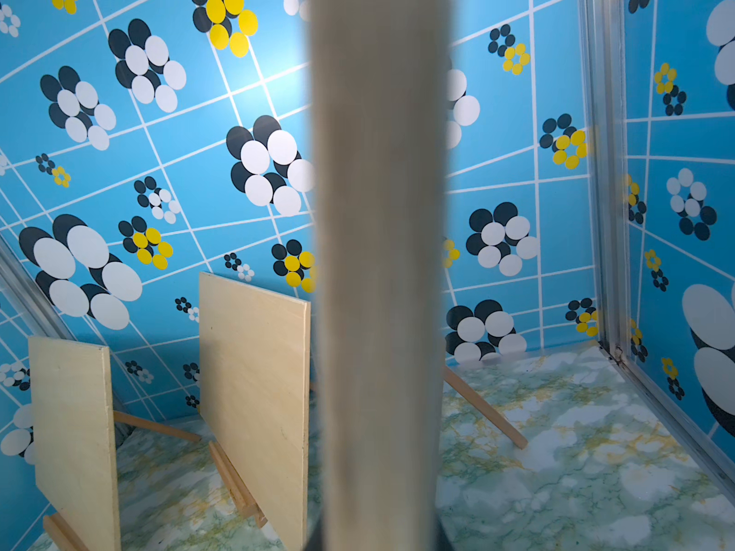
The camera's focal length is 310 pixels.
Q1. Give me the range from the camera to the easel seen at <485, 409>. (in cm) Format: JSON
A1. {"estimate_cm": 41.4}

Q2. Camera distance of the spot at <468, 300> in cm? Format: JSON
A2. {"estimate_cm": 61.3}

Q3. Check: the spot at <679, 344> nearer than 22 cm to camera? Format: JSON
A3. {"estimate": false}

